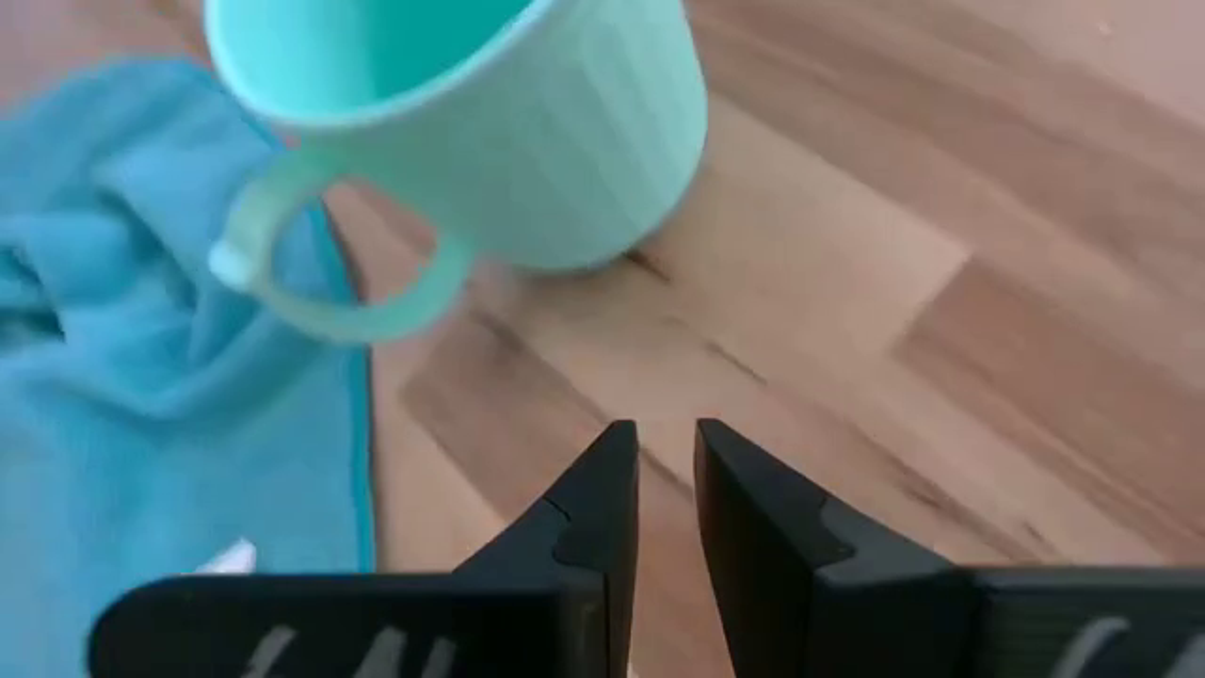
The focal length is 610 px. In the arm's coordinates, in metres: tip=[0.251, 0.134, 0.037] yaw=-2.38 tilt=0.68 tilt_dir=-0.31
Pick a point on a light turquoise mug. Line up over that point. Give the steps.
Light turquoise mug: pixel (513, 110)
Where the gripper would land: (727, 456)
Gap right in the picture ≈ -0.019 m
Gap up in the picture ≈ 0.053 m
Picture right, in the arm's axes = (cos(yaw), sin(yaw)) = (cos(-2.38), sin(-2.38)) = (-0.724, -0.690)
Picture up, in the arm's axes = (-sin(yaw), cos(yaw)) = (0.690, -0.724)
Move = gap right × picture right + gap up × picture up = -0.019 × (-0.724, -0.690) + 0.053 × (0.690, -0.724) = (0.050, -0.025) m
New position = tip + move = (0.251, 0.134) + (0.050, -0.025) = (0.301, 0.109) m
Distance to move = √(0.050² + (-0.025)²) = 0.056 m
Lined up before the move (within 0.02 m)? 0.056 ≥ 0.02, so no
